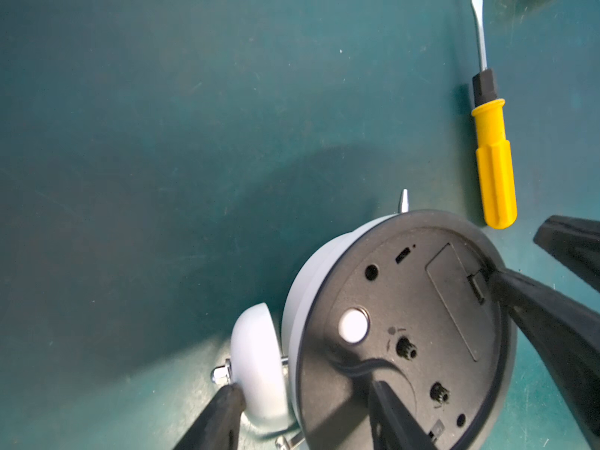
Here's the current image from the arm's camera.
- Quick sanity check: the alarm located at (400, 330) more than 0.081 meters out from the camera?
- yes
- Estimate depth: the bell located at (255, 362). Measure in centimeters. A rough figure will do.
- 9 centimeters
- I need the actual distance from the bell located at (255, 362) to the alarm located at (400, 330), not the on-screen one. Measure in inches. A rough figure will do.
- 2 inches
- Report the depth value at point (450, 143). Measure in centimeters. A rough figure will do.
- 17 centimeters
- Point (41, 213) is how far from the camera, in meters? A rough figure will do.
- 0.11 meters
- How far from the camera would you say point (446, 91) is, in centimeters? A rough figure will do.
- 17 centimeters
